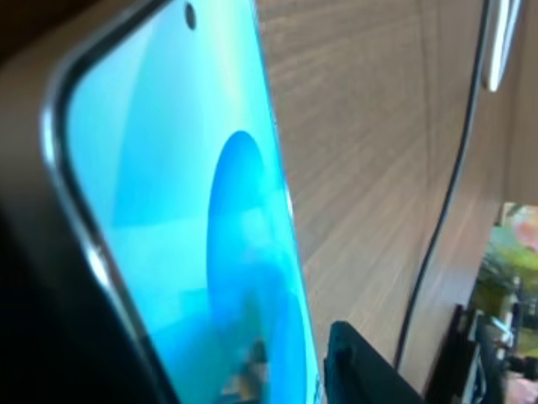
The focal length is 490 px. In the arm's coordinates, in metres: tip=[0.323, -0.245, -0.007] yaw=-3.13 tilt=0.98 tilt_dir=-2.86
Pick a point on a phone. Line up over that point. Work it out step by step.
Phone: at (130, 134)
Spot straight below the gripper: (244, 347)
Gap right in the image ≈ -0.033 m
Gap up in the image ≈ 0.046 m
Image right, in the arm's axes = (cos(yaw), sin(yaw)) = (cos(-3.13), sin(-3.13)) = (-1.000, -0.012)
Image up, in the arm's axes = (-sin(yaw), cos(yaw)) = (0.012, -1.000)
Move = gap right · image right + gap up · image up = -0.033 · (-1.000, -0.012) + 0.046 · (0.012, -1.000) = (0.034, -0.046) m
Target = tip + move = (0.323, -0.245) + (0.034, -0.046) = (0.357, -0.291) m
Length of the move = √(0.034² + (-0.046)²) = 0.057 m
Lined up already (within 0.02 m)? 0.057 ≥ 0.02, so no
